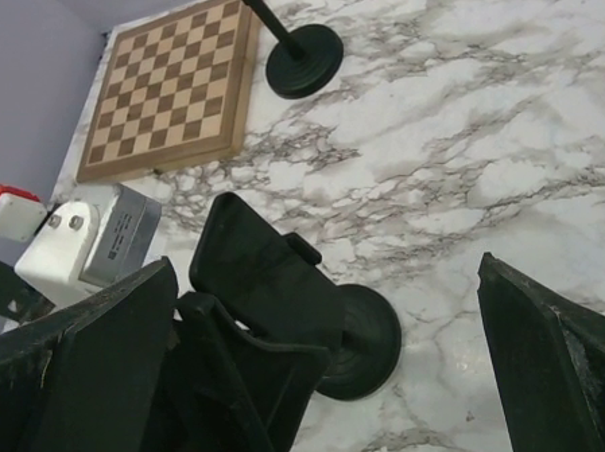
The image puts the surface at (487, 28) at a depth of 0.580 m.
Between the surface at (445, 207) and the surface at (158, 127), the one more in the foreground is the surface at (445, 207).
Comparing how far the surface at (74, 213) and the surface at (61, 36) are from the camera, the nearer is the surface at (74, 213).
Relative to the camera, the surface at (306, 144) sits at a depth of 0.651 m.
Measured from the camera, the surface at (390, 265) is 0.537 m away.
